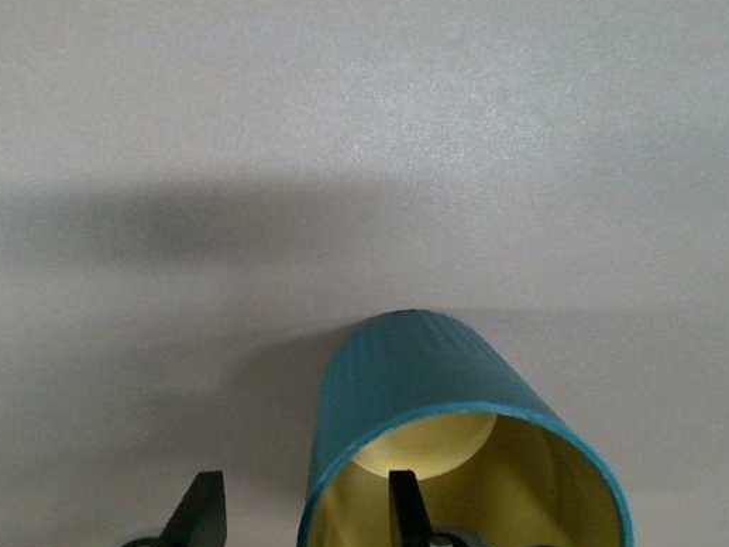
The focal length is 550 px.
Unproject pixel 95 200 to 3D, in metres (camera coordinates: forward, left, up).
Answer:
(0.203, 0.102, 0.027)

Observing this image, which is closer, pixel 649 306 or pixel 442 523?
pixel 442 523

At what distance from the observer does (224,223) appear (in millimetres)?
207

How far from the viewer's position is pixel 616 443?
235mm

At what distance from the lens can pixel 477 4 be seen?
0.20 meters

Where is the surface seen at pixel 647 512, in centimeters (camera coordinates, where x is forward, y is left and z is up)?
(24.3, -12.7, -10.7)

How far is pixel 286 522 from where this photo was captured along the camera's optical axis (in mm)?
236

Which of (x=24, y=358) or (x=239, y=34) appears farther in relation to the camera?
(x=24, y=358)

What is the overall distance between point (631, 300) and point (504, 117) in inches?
3.53

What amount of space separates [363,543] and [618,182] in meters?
0.16

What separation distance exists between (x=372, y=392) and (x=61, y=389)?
0.483 feet

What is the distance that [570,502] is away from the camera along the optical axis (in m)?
0.16

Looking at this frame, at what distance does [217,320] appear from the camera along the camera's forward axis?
215mm

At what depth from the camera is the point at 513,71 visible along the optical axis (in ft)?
0.66

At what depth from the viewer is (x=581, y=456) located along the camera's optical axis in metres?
0.14

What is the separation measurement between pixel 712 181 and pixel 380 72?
5.25 inches

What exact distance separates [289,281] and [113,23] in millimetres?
111

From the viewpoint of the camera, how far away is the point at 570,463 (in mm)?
159

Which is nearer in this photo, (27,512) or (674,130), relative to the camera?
(674,130)

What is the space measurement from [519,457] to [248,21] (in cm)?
18.4

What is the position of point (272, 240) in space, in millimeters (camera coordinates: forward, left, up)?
(210, 35, 13)
